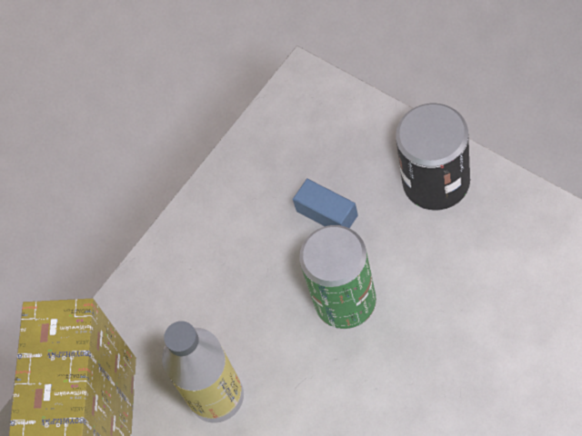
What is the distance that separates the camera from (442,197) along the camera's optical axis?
1.373 m

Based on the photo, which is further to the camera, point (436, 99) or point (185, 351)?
point (436, 99)

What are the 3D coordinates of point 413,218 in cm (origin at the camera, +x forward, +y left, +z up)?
(140.4, -13.3, 0.0)

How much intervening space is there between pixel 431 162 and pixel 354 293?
6.13 inches

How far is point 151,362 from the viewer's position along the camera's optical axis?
4.505 ft

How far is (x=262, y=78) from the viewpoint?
2489 mm

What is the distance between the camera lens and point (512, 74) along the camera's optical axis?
7.922ft

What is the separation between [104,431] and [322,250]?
273 millimetres

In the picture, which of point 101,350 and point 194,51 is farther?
point 194,51

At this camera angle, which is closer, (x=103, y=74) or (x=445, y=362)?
(x=445, y=362)

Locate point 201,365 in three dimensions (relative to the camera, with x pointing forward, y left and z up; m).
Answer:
(1.215, 0.084, -0.139)

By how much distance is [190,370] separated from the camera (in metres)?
1.214

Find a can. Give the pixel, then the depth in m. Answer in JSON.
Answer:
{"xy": [338, 276], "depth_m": 1.253}

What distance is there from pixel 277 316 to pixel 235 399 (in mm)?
109

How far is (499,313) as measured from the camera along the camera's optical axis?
134.2cm

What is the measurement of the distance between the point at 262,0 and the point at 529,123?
1.949 ft

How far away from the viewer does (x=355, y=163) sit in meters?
1.444

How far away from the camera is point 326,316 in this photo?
1.336 meters
